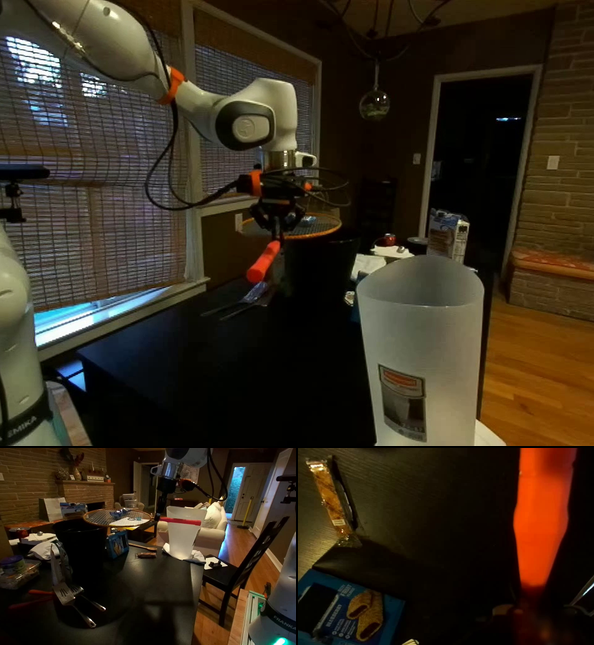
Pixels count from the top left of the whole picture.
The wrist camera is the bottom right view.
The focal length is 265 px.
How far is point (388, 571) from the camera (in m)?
0.55
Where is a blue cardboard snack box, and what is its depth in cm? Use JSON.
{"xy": [337, 621], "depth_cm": 48.6}
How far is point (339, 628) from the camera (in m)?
0.48
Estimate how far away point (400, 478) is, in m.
0.45
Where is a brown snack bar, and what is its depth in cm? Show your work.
Location: (330, 496)
Edge pixels: (318, 459), (352, 546)
Size in the image = √((352 - 318)² + (546 - 459)²) = 93 px
Actual size ≈ 15.2 cm
Distance = focal length · actual size / size in the image = 265 · 15.2 / 93 = 43.3 cm
